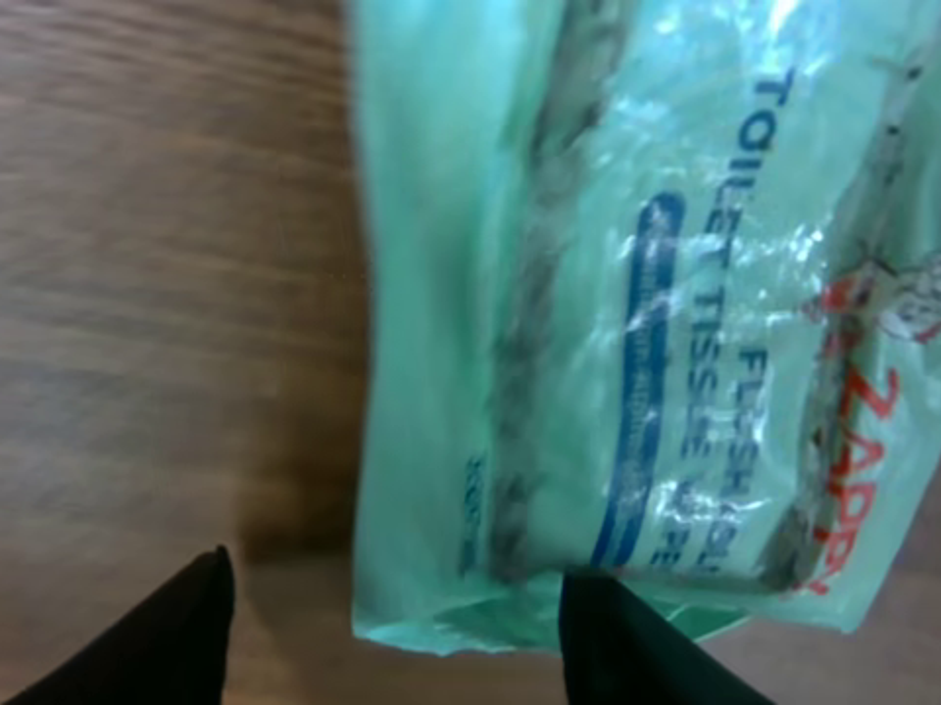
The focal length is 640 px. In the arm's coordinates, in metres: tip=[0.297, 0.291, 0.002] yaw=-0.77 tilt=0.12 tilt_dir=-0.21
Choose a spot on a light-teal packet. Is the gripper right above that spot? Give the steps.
Light-teal packet: pixel (696, 187)
Spot straight below the gripper: (394, 583)
Gap right in the image ≈ 0.038 m
Gap up in the image ≈ 0.057 m
Image right, in the arm's axes = (cos(yaw), sin(yaw)) = (cos(-0.77), sin(-0.77)) = (0.718, -0.696)
Image up, in the arm's axes = (-sin(yaw), cos(yaw)) = (0.696, 0.718)
Move = gap right × image right + gap up × image up = 0.038 × (0.718, -0.696) + 0.057 × (0.696, 0.718) = (0.067, 0.014) m
Target = tip + move = (0.297, 0.291) + (0.067, 0.014) = (0.364, 0.305) m
Distance to move = √(0.067² + 0.014²) = 0.068 m
Lined up (within 0.02 m)? 0.068 ≥ 0.02, so no
